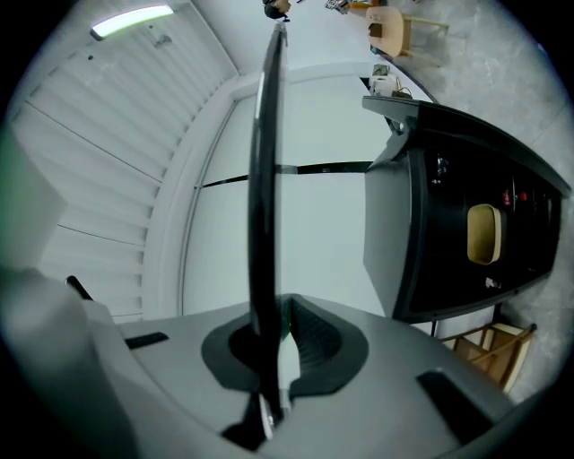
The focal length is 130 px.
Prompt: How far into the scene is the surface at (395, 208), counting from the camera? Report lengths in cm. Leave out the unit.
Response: 24.8

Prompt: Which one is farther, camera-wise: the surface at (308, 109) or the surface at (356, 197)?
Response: surface at (308, 109)

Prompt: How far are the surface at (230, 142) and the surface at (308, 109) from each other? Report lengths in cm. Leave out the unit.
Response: 100.5

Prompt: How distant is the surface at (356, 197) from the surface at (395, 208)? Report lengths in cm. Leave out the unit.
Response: 71.0

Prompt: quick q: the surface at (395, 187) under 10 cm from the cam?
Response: nope

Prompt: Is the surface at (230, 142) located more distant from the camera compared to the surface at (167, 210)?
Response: yep

